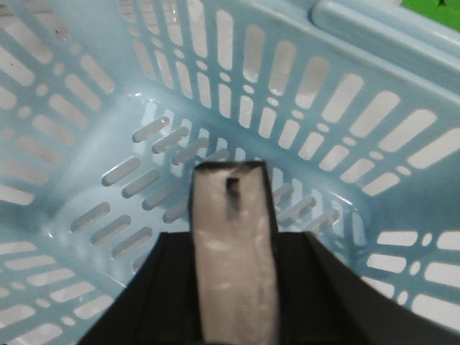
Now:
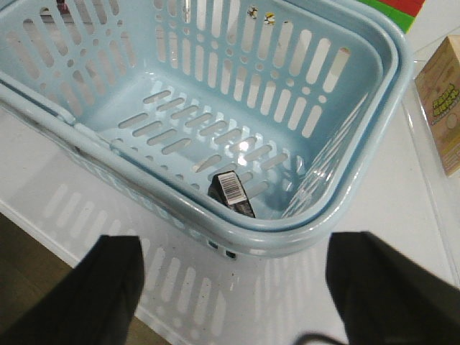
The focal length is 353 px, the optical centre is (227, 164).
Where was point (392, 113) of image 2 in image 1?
out of view
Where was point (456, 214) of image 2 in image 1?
out of view
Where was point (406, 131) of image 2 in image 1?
out of view
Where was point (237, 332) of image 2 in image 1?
out of view
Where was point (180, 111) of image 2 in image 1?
[184, 151]
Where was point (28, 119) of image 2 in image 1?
out of view
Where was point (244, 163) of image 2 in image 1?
hidden
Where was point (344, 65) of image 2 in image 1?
[458, 148]
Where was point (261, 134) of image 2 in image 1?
[299, 180]
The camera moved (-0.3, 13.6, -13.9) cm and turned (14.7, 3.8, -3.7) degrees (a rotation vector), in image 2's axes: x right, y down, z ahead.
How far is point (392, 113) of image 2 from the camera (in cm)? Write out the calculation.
In image 1: out of view, so can't triangulate
Depth by eye ~ 24.5 cm
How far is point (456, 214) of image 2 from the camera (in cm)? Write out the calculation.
In image 1: out of view, so can't triangulate
Depth by eye ~ 41.9 cm
